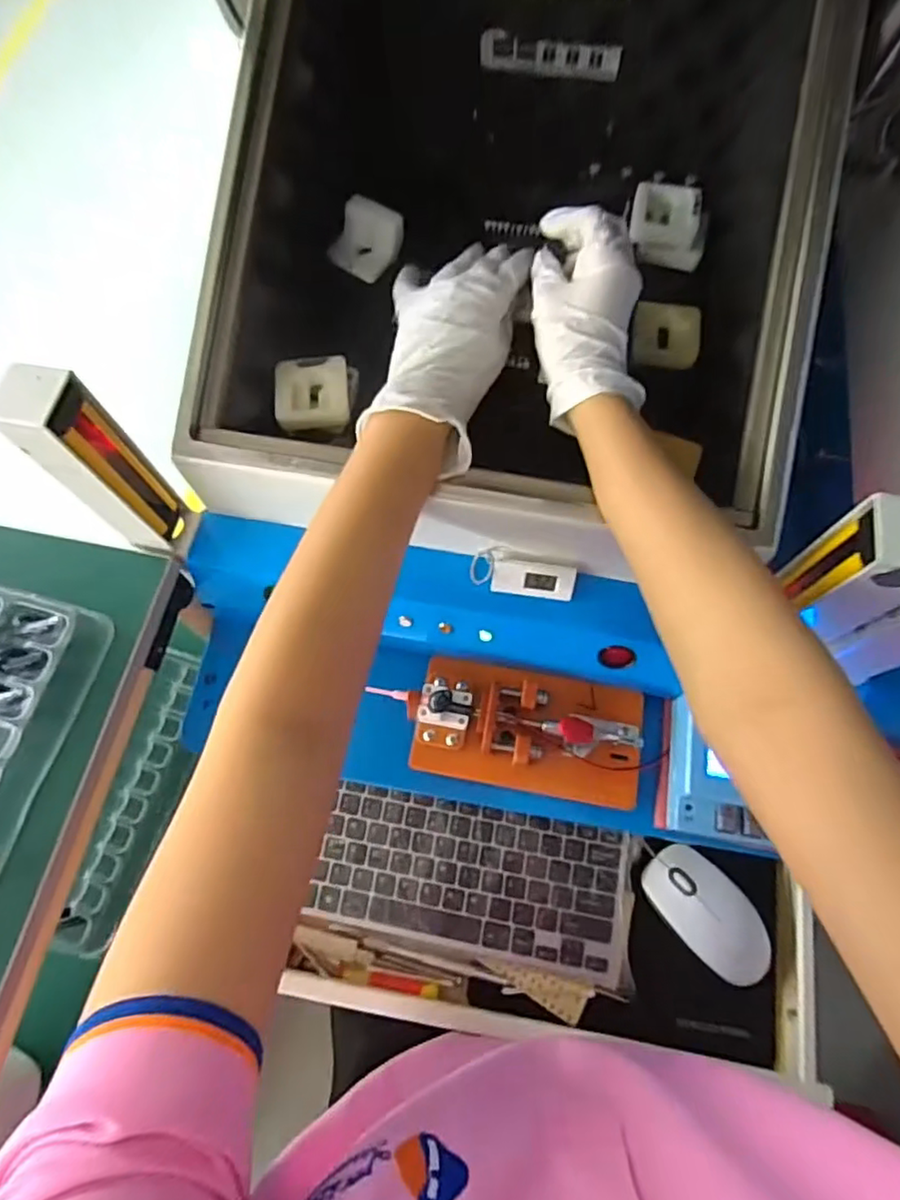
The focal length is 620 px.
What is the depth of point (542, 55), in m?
0.50
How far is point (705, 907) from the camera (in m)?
0.47
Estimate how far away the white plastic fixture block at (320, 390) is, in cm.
44.0
